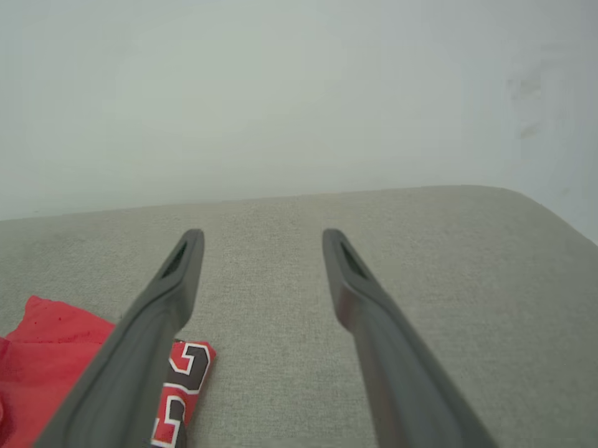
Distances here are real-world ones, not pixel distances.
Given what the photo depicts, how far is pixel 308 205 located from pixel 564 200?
591 millimetres

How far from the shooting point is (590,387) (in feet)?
0.760

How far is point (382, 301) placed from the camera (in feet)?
0.262

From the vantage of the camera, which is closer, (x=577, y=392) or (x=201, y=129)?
(x=577, y=392)

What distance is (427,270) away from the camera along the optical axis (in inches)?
13.02

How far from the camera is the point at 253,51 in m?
0.534

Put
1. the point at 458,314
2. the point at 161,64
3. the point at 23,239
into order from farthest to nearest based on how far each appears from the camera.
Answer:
the point at 161,64
the point at 23,239
the point at 458,314

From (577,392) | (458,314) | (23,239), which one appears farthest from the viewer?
(23,239)

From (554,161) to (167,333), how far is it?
2.631 ft

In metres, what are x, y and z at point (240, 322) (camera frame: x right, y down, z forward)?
(-0.054, 0.091, 0.279)

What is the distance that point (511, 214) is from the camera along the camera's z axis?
420 millimetres

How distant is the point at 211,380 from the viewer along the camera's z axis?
23.6cm

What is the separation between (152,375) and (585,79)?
790 mm

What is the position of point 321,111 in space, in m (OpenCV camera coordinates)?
(0.042, -0.217, 0.590)

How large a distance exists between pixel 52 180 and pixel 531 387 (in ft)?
2.970

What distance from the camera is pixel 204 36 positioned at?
520 mm

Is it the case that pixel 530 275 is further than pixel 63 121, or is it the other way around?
pixel 63 121

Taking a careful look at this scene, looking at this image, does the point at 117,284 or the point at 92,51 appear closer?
the point at 117,284

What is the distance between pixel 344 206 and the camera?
0.456 m

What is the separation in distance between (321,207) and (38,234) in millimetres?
467

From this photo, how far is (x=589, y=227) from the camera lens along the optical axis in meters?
0.733

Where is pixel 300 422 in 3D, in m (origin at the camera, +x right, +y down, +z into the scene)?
(0.001, 0.138, 0.213)

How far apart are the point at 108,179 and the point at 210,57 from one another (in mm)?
367
